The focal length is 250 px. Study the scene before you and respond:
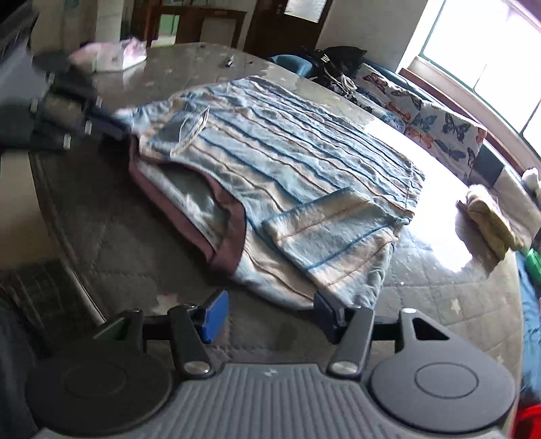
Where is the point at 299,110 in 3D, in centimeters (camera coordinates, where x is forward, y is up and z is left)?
(43.1, 23.0, -5.6)

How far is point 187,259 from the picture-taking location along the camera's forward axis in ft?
0.62

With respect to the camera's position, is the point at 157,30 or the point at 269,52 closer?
the point at 269,52

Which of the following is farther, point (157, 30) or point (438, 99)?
point (157, 30)

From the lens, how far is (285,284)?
0.19m

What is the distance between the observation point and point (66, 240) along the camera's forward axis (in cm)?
16.4

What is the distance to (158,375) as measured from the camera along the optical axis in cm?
4.8

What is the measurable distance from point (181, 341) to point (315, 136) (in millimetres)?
371

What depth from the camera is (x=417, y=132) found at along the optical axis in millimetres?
1457

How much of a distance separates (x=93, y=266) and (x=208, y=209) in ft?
0.37

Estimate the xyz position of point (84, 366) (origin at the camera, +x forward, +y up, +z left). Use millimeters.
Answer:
(44, -33, 46)

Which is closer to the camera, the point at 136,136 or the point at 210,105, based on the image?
the point at 136,136

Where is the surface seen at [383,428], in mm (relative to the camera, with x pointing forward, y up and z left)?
(32, -36, -21)

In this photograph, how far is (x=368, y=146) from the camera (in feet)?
1.31

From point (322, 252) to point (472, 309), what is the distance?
0.23 m

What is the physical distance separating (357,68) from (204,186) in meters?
1.95

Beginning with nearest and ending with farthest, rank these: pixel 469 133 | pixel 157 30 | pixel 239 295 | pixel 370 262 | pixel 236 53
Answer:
pixel 239 295
pixel 370 262
pixel 236 53
pixel 469 133
pixel 157 30

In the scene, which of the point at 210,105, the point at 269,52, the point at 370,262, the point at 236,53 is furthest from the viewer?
the point at 269,52

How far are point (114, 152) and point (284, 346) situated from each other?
0.27 m

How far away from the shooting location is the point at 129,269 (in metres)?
0.17

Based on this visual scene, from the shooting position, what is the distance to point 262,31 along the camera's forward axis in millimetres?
2077

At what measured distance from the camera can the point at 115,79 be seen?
37.1 centimetres

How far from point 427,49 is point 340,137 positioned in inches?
102.34
